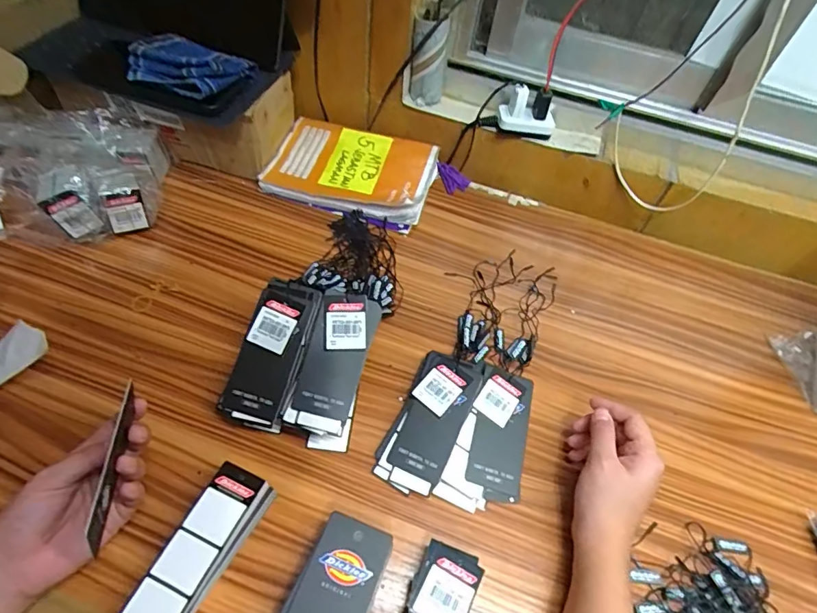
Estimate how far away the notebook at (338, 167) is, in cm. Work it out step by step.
Edges: (278, 149), (428, 195)
Physical span ≈ 20.3 cm
Span in the image = √((428 - 278)² + (195 - 149)²) = 157 px
Focal length ≈ 480 px
Depth = focal length · physical span / span in the image = 480 · 20.3 / 157 = 62.1 cm
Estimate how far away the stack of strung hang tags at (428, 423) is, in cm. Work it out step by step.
Edges: (455, 359), (397, 488)
Physical span ≈ 12.8 cm
Span in the image = √((455 - 397)² + (488 - 359)²) = 141 px
Depth = focal length · physical span / span in the image = 480 · 12.8 / 141 = 43.6 cm
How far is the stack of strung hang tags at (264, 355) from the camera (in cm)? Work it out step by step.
Edges: (292, 281), (246, 424)
Physical span ≈ 13.3 cm
Span in the image = √((292 - 246)² + (424 - 281)²) = 150 px
Depth = focal length · physical span / span in the image = 480 · 13.3 / 150 = 42.6 cm
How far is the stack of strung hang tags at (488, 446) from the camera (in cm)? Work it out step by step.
Edges: (522, 377), (469, 512)
Physical span ≈ 12.9 cm
Span in the image = √((522 - 469)² + (512 - 377)²) = 145 px
Depth = focal length · physical span / span in the image = 480 · 12.9 / 145 = 42.7 cm
